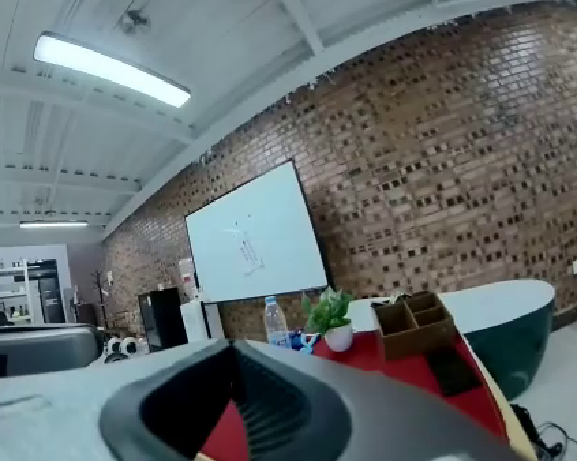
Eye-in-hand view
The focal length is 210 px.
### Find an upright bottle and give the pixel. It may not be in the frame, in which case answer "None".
[277, 319]

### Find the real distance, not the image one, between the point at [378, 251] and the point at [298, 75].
Roughly 1.72 m

